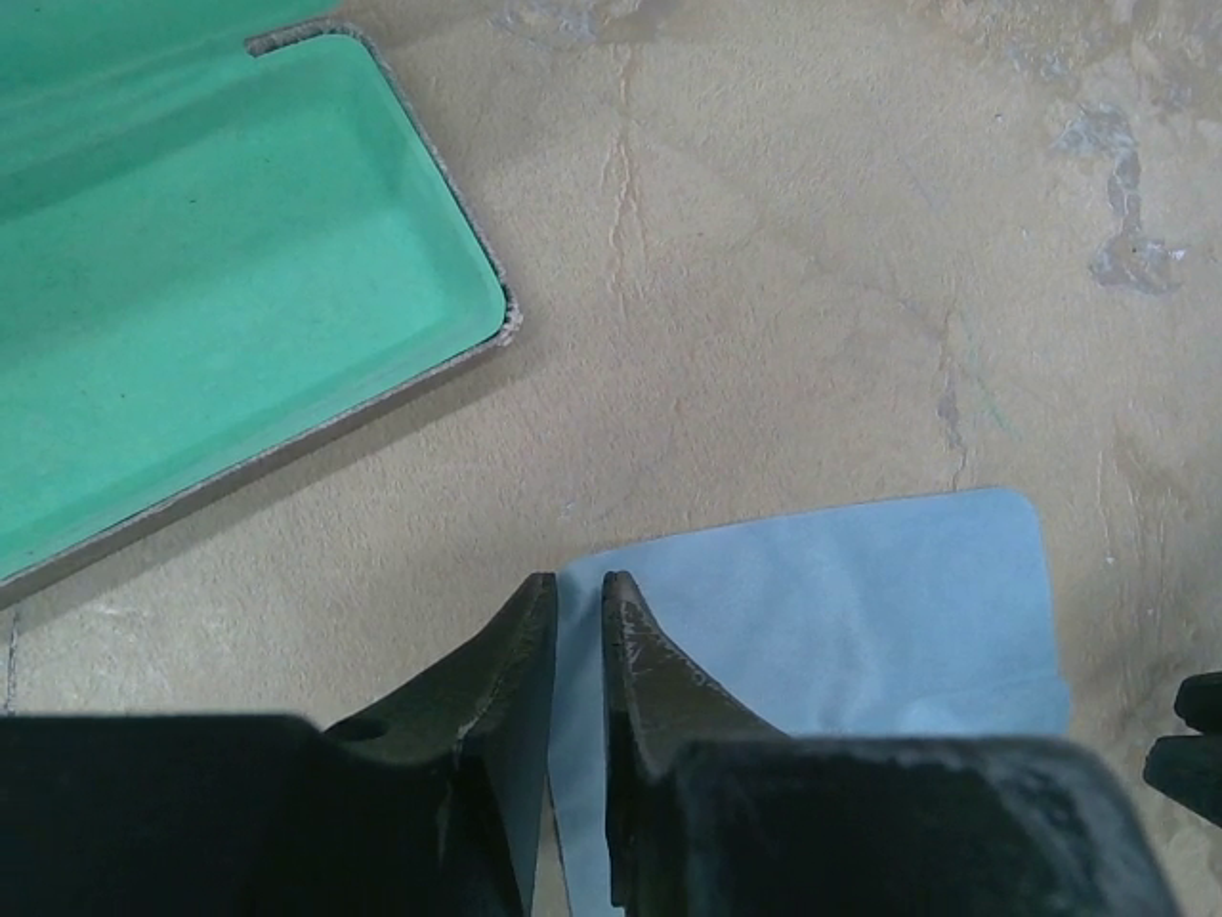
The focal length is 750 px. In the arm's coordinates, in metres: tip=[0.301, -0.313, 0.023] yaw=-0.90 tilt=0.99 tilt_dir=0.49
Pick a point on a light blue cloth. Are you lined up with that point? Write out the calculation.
Light blue cloth: pixel (898, 616)
Spot straight below the gripper: (571, 588)
Offset right in the picture ~ 0.081 m
Offset up in the picture ~ -0.007 m
Picture right, in the arm's axes = (cos(yaw), sin(yaw)) = (cos(-0.90), sin(-0.90)) = (0.622, -0.783)
Picture up, in the arm's axes = (-sin(yaw), cos(yaw)) = (0.783, 0.622)
Move = offset right * picture right + offset up * picture up = 0.081 * (0.622, -0.783) + (-0.007) * (0.783, 0.622) = (0.045, -0.068) m
Target = tip + move = (0.301, -0.313) + (0.045, -0.068) = (0.346, -0.381) m
Distance to move = sqrt(0.045**2 + (-0.068)**2) = 0.082 m
Lined up (within 0.02 m)? 0.082 >= 0.02, so no
